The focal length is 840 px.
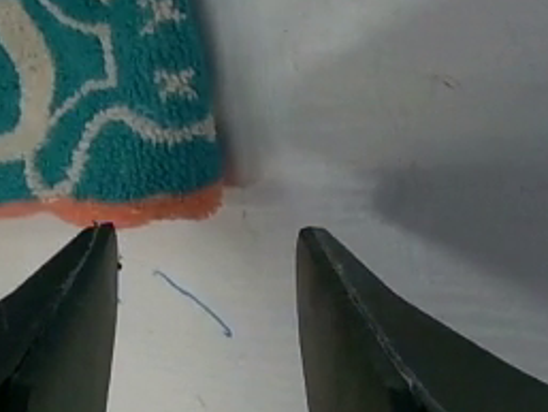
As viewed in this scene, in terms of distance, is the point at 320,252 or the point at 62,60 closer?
the point at 320,252

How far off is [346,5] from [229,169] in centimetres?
4.7

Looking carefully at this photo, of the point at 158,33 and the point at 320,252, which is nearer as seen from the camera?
the point at 320,252

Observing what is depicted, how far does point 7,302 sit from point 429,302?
0.285 ft

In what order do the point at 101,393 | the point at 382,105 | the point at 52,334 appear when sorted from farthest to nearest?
the point at 382,105
the point at 101,393
the point at 52,334

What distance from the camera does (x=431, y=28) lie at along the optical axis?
14.1cm

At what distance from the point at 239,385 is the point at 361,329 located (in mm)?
110

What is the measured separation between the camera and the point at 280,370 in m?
0.193

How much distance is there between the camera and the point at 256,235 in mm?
181

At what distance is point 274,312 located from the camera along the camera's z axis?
0.188 m

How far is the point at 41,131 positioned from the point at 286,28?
66 millimetres

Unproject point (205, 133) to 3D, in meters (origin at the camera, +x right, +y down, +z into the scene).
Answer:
(-0.014, -0.015, 0.168)

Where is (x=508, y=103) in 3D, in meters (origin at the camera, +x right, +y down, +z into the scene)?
(0.038, -0.017, 0.140)

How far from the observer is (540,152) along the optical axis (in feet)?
0.460

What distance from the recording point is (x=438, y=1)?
0.456ft

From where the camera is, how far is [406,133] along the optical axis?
15.2 centimetres

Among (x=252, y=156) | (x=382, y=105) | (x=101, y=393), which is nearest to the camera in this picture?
(x=101, y=393)

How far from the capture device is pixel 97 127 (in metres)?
0.176

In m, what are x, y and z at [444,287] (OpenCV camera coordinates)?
(0.032, 0.015, 0.161)

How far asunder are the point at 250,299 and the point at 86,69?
62mm

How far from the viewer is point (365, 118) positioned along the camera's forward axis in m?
0.155

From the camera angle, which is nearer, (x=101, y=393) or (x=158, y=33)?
(x=101, y=393)

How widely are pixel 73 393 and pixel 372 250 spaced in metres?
0.078
